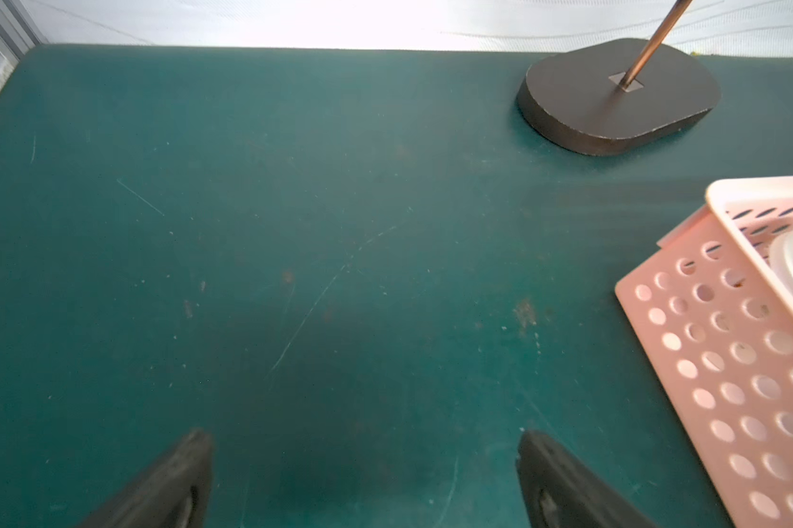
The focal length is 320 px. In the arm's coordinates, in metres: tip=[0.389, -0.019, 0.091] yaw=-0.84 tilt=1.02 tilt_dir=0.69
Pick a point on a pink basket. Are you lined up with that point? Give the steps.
Pink basket: pixel (734, 344)
Where the gripper would land if it went straight down: (357, 461)
Gap right in the image ~ 0.178 m
Gap up in the image ~ 0.042 m
Image right, in the arm's axes = (cos(yaw), sin(yaw)) = (cos(-0.84), sin(-0.84)) = (0.667, -0.745)
Image up, in the arm's axes = (-sin(yaw), cos(yaw)) = (0.745, 0.667)
Move = gap right * image right + gap up * image up = 0.178 * (0.667, -0.745) + 0.042 * (0.745, 0.667) = (0.150, -0.105) m
New position = tip + move = (0.389, -0.019) + (0.150, -0.105) = (0.539, -0.124) m
Length of the move = sqrt(0.150**2 + (-0.105)**2) = 0.183 m
Lined up (within 0.02 m)? 0.183 >= 0.02, so no
